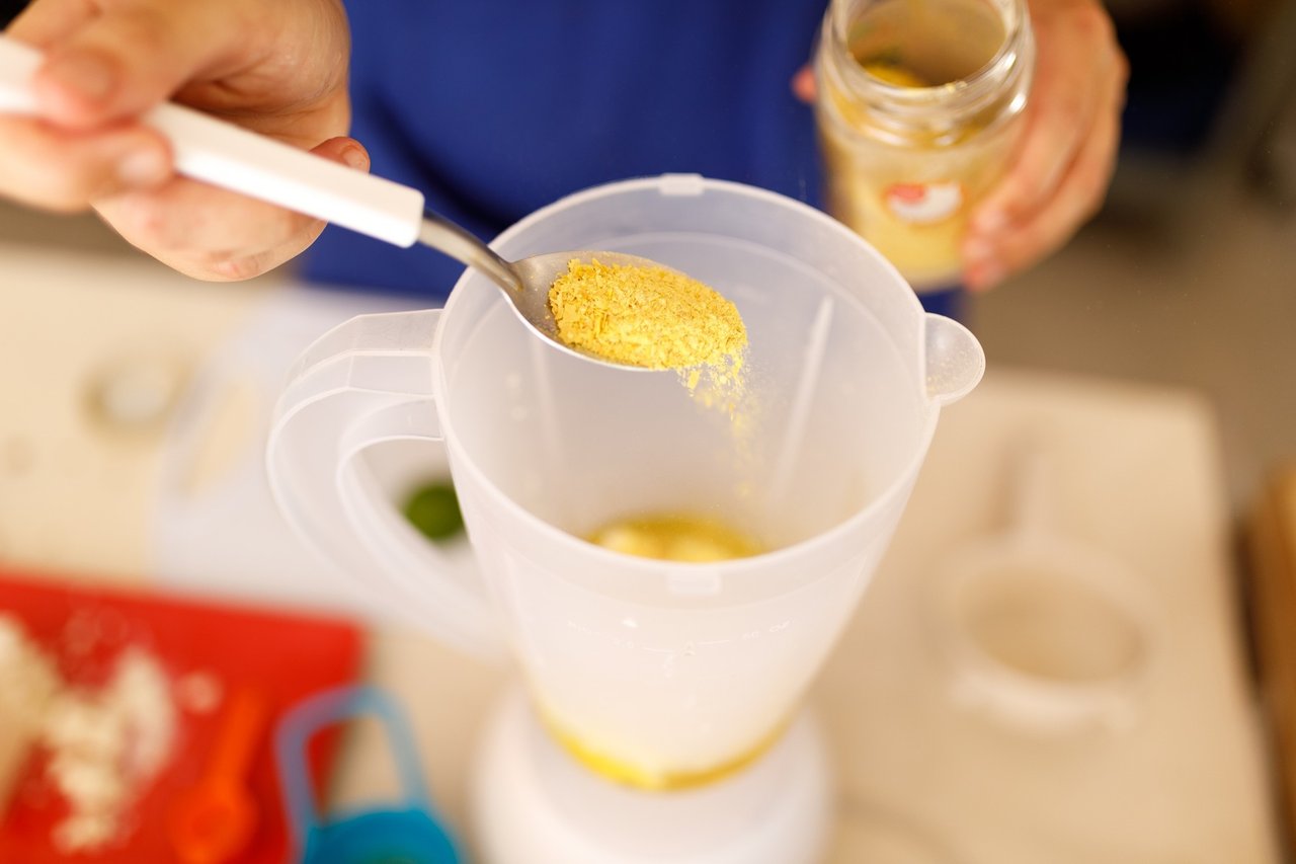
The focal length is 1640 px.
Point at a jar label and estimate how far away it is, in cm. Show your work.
Pixel: (923, 202)
Endpoints: (885, 202), (962, 200)
Span in pixels = √((962 - 885)² + (202 - 200)²) = 77 px
True span ≈ 2.8 cm
Distance = focal length · true span / span in pixels = 1640 · 2.8 / 77 = 59.6 cm
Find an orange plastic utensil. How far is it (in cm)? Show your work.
Pixel: (222, 789)
Endpoints: (197, 863), (253, 691)
Span in pixels = √((253 - 197)² + (863 - 691)²) = 181 px
True span ≈ 7.1 cm
Distance = focal length · true span / span in pixels = 1640 · 7.1 / 181 = 64.3 cm
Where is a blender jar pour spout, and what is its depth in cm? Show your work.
Pixel: (950, 360)
Endpoints: (943, 315), (956, 401)
Span in pixels = √((956 - 943)² + (401 - 315)²) = 87 px
True span ≈ 2.6 cm
Distance = focal length · true span / span in pixels = 1640 · 2.6 / 87 = 49.0 cm
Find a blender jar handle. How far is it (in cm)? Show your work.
Pixel: (343, 489)
Endpoints: (331, 331), (444, 640)
Span in pixels = √((444 - 331)² + (640 - 331)²) = 329 px
True span ≈ 10.3 cm
Distance = focal length · true span / span in pixels = 1640 · 10.3 / 329 = 51.3 cm
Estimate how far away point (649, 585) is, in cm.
47.2
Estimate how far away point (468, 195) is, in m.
0.741
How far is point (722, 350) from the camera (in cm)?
50.7
